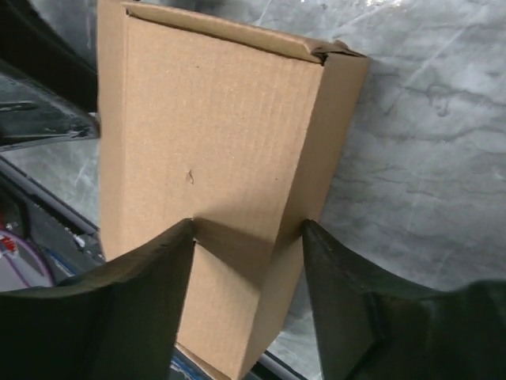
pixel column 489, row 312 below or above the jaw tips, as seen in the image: below
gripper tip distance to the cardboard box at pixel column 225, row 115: 5.6 centimetres
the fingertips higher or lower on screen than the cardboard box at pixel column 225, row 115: lower
